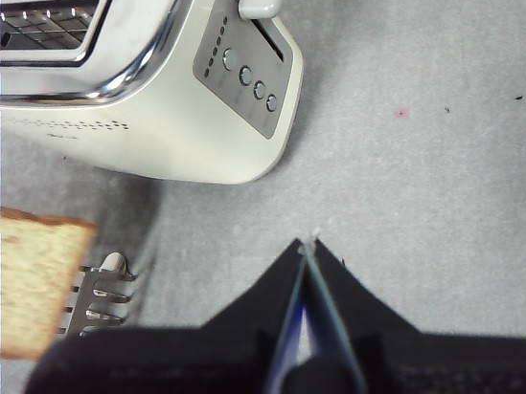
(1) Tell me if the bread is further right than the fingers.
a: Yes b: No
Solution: b
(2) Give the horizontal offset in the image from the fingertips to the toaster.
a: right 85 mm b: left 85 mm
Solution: b
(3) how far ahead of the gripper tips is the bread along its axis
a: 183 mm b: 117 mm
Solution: b
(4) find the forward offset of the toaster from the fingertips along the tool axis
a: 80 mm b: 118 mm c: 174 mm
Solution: b
